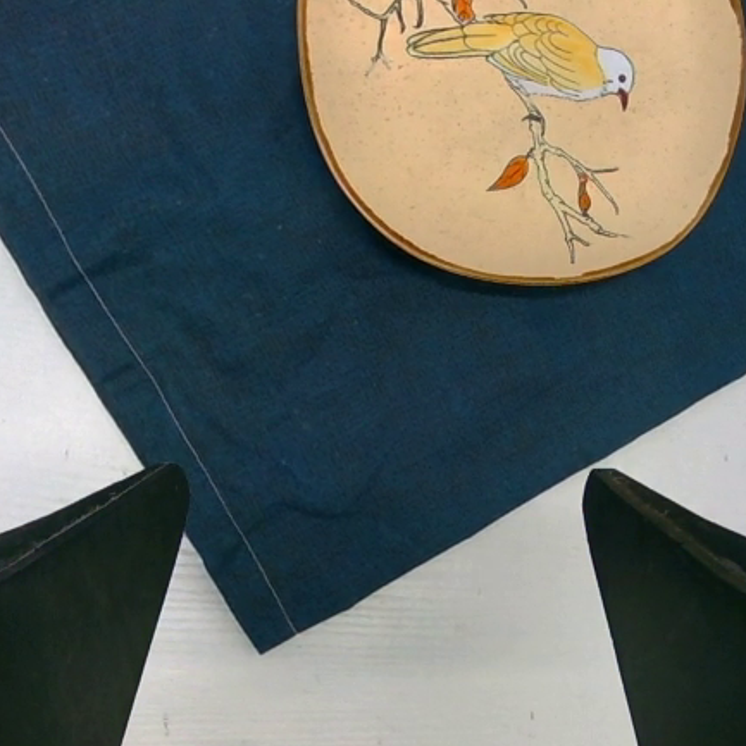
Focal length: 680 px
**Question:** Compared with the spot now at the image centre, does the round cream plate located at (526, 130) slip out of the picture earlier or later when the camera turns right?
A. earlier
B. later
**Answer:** B.

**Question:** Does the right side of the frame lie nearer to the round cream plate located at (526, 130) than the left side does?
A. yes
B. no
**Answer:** A.

